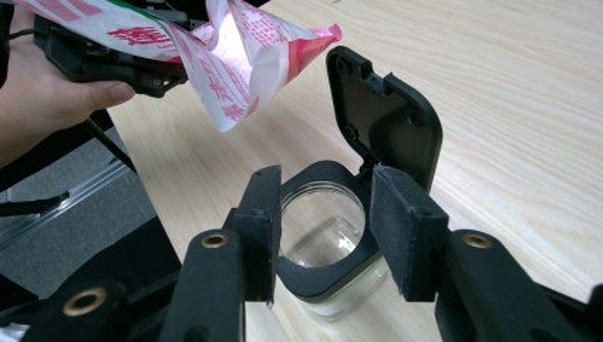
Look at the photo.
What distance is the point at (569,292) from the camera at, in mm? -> 207 mm.
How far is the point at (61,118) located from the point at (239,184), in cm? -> Straight line: 16.0 cm.
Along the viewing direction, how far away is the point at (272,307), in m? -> The camera is 0.244 m from the point at (272,307).
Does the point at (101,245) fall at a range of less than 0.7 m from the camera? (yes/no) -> No.
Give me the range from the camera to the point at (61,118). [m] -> I'd estimate 0.251 m.
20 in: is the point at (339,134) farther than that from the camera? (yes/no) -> No.
